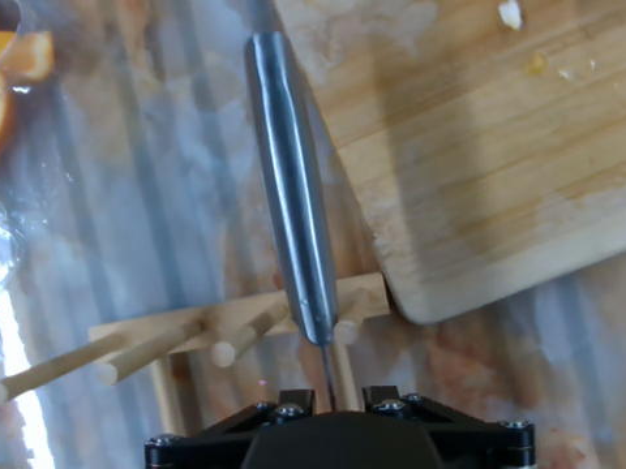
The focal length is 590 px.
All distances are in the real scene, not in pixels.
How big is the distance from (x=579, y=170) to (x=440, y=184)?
65mm

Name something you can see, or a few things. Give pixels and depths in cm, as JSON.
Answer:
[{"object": "wooden rack", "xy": [184, 341], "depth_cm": 29.1}]

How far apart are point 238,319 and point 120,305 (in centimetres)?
7.0

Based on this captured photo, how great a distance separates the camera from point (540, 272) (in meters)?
0.276

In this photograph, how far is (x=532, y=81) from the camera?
0.902 ft

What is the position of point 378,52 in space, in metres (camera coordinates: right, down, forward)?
(0.032, -0.088, 0.286)

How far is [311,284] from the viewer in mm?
216

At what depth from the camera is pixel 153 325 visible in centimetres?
31.4

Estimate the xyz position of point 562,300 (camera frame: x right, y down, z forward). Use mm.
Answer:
(127, 33, 292)

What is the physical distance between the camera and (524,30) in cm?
27.5

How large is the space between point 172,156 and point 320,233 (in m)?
0.135

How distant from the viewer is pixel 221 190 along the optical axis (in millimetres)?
317

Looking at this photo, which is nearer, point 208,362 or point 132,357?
point 132,357

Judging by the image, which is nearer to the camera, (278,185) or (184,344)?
(278,185)

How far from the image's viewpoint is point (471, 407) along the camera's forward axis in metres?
0.301

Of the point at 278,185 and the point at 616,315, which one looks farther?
the point at 616,315

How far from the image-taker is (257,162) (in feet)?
1.028

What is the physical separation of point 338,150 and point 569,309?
0.142m
